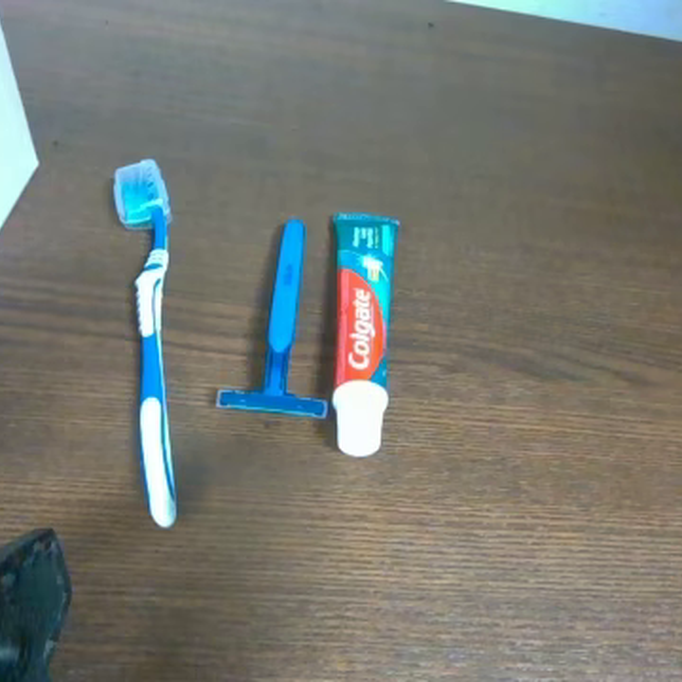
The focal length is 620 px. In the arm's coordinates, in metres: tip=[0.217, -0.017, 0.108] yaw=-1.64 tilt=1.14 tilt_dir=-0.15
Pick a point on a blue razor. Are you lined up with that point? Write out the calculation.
Blue razor: pixel (273, 398)
Spot straight below the gripper: below the picture
Gap right in the picture ≈ -0.018 m
Gap up in the picture ≈ 0.110 m
Picture right, in the arm's axes = (cos(yaw), sin(yaw)) = (cos(-1.64), sin(-1.64)) = (-0.069, -0.998)
Picture up, in the arm's axes = (-sin(yaw), cos(yaw)) = (0.998, -0.069)
Move = gap right * picture right + gap up * picture up = -0.018 * (-0.069, -0.998) + 0.110 * (0.998, -0.069) = (0.111, 0.010) m
Goal = tip + move = (0.217, -0.017) + (0.111, 0.010) = (0.328, -0.007) m
Distance to move = sqrt(0.111^2 + 0.010^2) = 0.111 m
Lined up (within 0.02 m)? 0.111 >= 0.02, so no
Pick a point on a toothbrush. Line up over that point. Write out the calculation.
Toothbrush: pixel (143, 197)
Spot straight below the gripper: below the picture
Gap right in the picture ≈ -0.093 m
Gap up in the picture ≈ 0.215 m
Picture right, in the arm's axes = (cos(yaw), sin(yaw)) = (cos(-1.64), sin(-1.64)) = (-0.069, -0.998)
Picture up, in the arm's axes = (-sin(yaw), cos(yaw)) = (0.998, -0.069)
Move = gap right * picture right + gap up * picture up = -0.093 * (-0.069, -0.998) + 0.215 * (0.998, -0.069) = (0.221, 0.078) m
Goal = tip + move = (0.217, -0.017) + (0.221, 0.078) = (0.438, 0.061) m
Distance to move = sqrt(0.221^2 + 0.078^2) = 0.234 m
Lined up to begin with (within 0.02 m)? 0.234 >= 0.02, so no
